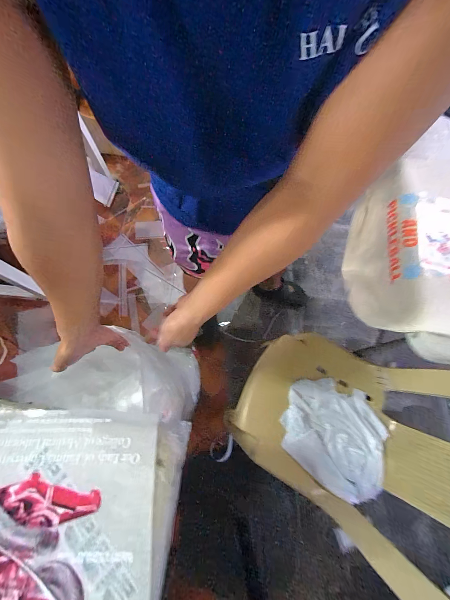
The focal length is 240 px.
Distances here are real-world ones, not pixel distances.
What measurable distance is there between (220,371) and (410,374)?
0.75 metres

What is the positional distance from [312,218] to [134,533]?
0.43 meters

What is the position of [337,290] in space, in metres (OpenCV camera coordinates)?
(0.581, -0.049, 1.229)

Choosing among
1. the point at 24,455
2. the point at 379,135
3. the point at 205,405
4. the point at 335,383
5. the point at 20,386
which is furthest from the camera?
the point at 205,405

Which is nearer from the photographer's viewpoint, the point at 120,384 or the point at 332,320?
the point at 120,384

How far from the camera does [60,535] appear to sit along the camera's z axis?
0.975 feet

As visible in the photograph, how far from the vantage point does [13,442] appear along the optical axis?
328 mm

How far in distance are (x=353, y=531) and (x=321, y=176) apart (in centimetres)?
69.6

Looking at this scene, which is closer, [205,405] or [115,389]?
[115,389]

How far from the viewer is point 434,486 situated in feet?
1.64

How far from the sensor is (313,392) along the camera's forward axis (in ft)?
2.20

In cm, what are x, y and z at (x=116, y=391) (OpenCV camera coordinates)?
(-29.9, 25.3, 65.9)

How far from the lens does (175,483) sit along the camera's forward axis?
33.5 centimetres

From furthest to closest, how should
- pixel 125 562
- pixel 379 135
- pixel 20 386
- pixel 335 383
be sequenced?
pixel 335 383
pixel 20 386
pixel 125 562
pixel 379 135

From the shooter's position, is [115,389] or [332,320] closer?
[115,389]

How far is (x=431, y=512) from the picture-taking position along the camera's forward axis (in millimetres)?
488

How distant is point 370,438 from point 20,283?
1.16 metres

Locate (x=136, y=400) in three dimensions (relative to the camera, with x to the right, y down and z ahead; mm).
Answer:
(-242, 274, 649)

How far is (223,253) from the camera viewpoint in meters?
0.33

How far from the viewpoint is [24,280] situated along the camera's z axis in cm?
79.6

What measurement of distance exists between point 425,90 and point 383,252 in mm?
410

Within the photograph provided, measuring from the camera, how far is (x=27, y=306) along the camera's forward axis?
3.859ft

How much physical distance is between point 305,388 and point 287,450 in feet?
0.54
